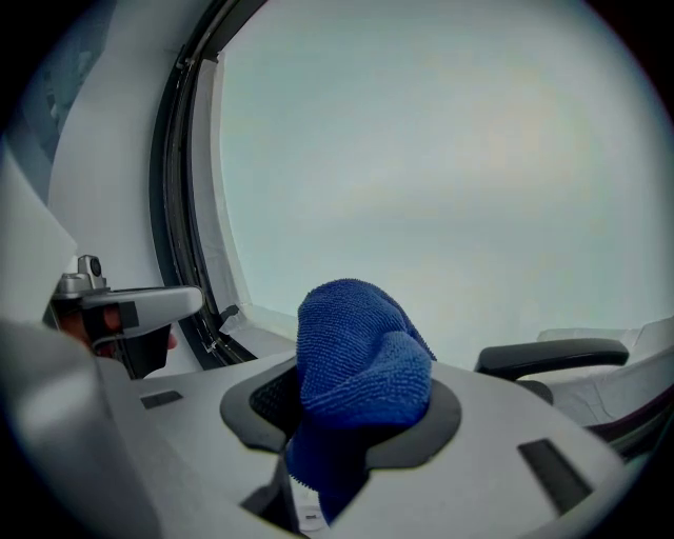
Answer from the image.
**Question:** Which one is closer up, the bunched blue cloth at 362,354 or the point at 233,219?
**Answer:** It looks like the bunched blue cloth at 362,354 is nearer.

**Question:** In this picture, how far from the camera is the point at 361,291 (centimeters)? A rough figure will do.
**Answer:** It's 10 centimeters away.

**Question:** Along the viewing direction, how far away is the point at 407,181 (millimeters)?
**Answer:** I'd say 119 millimeters.

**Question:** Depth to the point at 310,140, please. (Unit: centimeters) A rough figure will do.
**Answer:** Maybe 14 centimeters.

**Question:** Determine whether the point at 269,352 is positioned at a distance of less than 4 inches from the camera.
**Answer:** nope

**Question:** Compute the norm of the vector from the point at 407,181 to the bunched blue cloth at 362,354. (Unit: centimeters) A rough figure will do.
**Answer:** They're about 13 centimeters apart.

